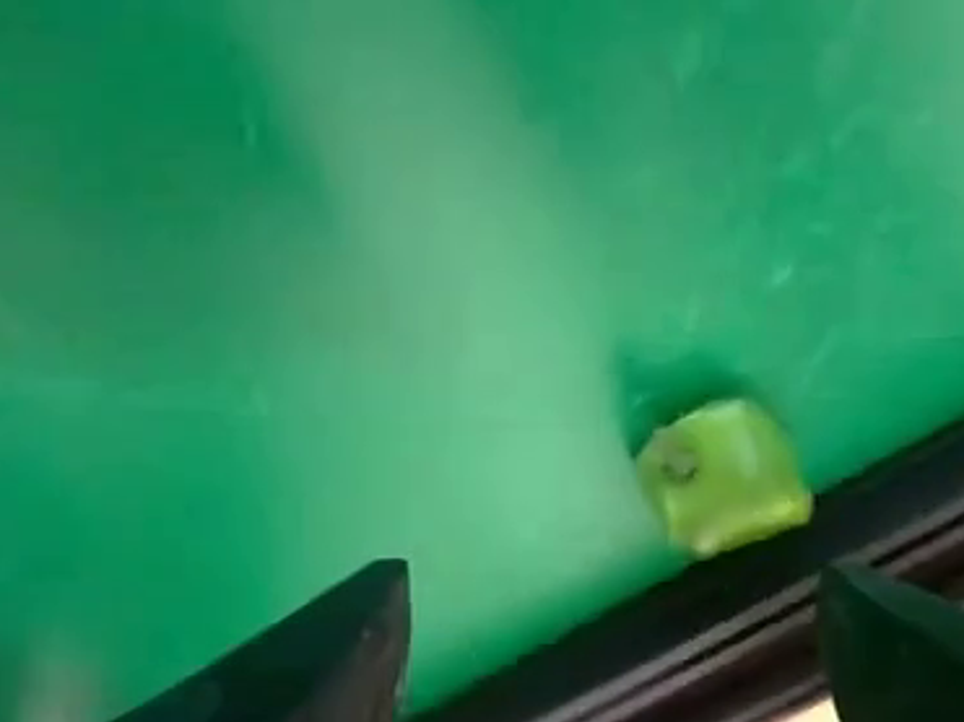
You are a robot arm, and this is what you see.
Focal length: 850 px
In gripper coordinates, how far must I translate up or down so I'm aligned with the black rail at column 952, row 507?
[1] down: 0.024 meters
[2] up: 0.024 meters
[1] down: 0.024 meters
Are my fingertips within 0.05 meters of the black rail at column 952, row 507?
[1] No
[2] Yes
[1] No
